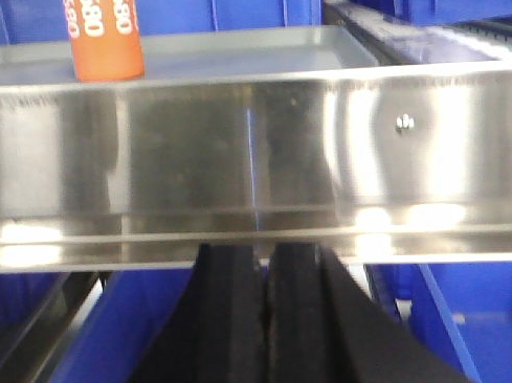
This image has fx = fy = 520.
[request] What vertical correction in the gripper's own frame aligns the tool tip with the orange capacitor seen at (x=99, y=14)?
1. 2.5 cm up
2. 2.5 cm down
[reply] 1. 2.5 cm up
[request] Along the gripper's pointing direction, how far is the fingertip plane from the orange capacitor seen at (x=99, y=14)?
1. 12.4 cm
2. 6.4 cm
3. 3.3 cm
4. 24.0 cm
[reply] 4. 24.0 cm
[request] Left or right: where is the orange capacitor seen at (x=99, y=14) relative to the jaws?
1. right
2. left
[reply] 2. left
